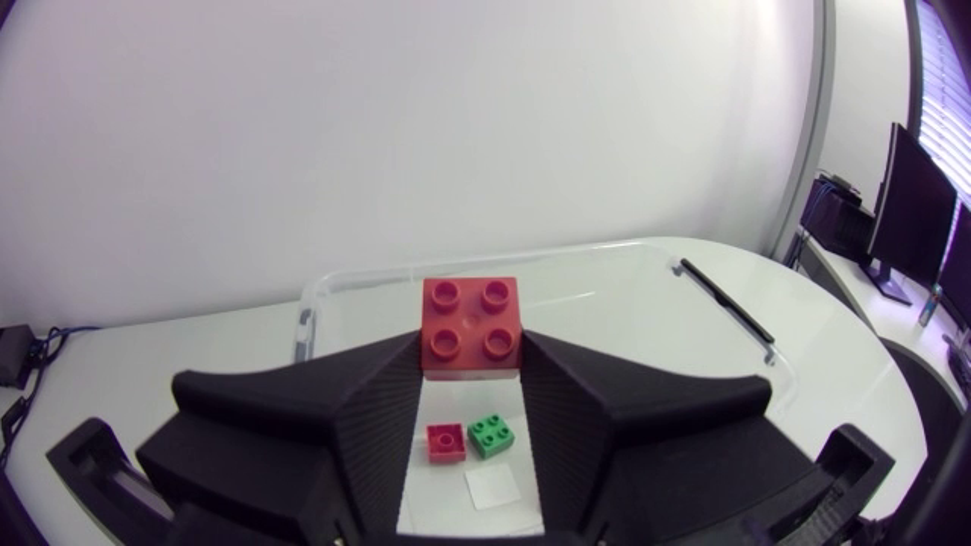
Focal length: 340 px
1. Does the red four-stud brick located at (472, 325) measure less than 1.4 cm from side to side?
no
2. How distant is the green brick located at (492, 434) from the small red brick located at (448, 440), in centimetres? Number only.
3.9
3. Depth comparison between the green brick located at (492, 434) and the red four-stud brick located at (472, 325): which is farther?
green brick
